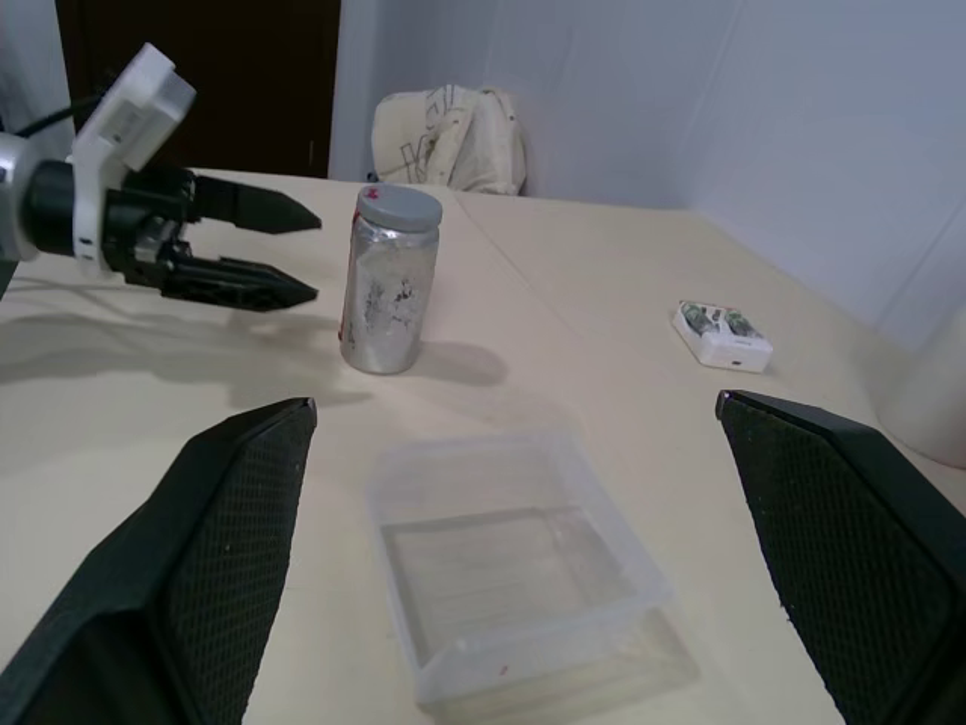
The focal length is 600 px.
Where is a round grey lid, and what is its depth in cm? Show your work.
Pixel: (397, 207)
Edges: (357, 200), (440, 216)
Size in pixels = sqrt((440 - 357)^2 + (216 - 200)^2) = 85 px
Physical size ≈ 4.7 cm
Depth = focal length * physical size / size in pixels = 600 * 4.7 / 85 = 33.2 cm
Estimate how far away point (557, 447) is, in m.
0.343
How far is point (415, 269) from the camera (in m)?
0.349
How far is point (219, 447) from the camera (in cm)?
7.4
